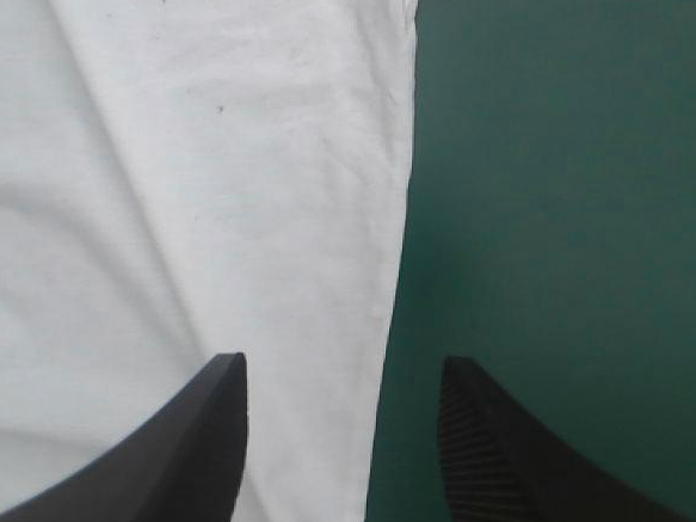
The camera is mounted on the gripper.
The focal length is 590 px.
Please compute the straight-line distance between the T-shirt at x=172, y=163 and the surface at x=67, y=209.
The segment joining the T-shirt at x=172, y=163 and the surface at x=67, y=209 has a length of 2.1 in.
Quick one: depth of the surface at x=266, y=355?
The distance between the lens and the surface at x=266, y=355 is 10.1 in.
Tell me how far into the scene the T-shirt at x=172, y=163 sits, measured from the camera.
The distance from the camera to the T-shirt at x=172, y=163 is 10.3 in.
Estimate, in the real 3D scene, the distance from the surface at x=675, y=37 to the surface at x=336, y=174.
The Euclidean distance from the surface at x=675, y=37 to the surface at x=336, y=174 measures 5.9 in.
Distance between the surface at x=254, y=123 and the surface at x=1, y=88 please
Going straight from the surface at x=254, y=123 to the surface at x=1, y=88 covers 4.6 in.
